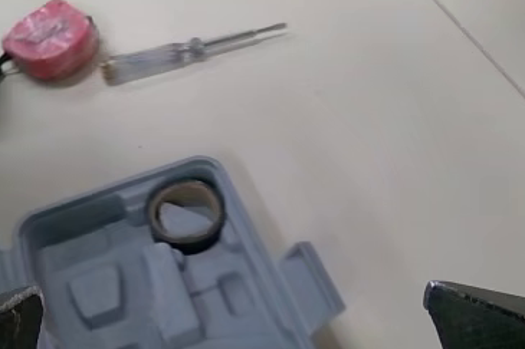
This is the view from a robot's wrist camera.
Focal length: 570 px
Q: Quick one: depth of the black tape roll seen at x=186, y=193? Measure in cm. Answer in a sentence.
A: The black tape roll seen at x=186, y=193 lies at roughly 31.6 centimetres from the camera.
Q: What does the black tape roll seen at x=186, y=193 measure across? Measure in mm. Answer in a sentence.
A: From the image, the width of the black tape roll seen at x=186, y=193 is estimated at 42 millimetres.
